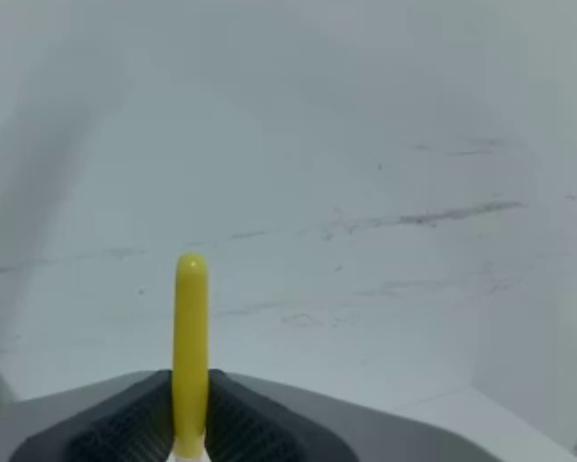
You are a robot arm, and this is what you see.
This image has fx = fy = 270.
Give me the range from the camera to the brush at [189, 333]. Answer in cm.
Its depth is about 9.2 centimetres.
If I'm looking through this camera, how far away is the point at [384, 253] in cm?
43.6 centimetres or so.
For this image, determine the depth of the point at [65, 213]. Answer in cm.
Its depth is about 33.7 centimetres.
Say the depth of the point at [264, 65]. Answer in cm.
41.3 centimetres or so.
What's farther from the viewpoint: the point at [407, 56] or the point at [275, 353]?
Looks like the point at [407, 56].
